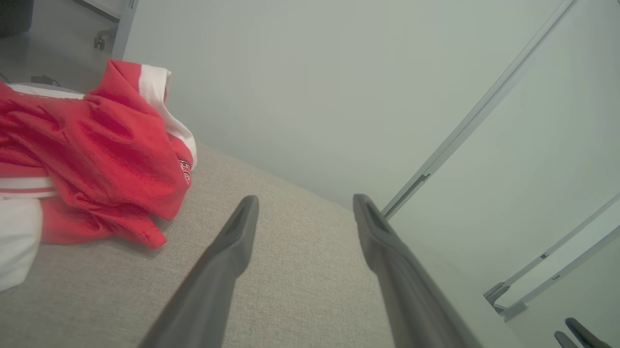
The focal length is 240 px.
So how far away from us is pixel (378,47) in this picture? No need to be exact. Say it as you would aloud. sixty-four centimetres
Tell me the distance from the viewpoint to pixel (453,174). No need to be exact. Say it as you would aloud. eighty-eight centimetres
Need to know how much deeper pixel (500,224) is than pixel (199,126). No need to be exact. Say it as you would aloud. thirty-five centimetres
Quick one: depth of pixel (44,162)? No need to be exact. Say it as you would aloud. seventeen centimetres
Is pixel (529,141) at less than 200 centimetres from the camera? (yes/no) yes
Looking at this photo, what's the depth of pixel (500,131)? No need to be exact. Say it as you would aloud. eighty-one centimetres
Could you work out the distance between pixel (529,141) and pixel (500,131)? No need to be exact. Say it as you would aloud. fifteen centimetres
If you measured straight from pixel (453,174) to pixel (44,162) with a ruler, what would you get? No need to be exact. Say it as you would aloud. one hundred two centimetres
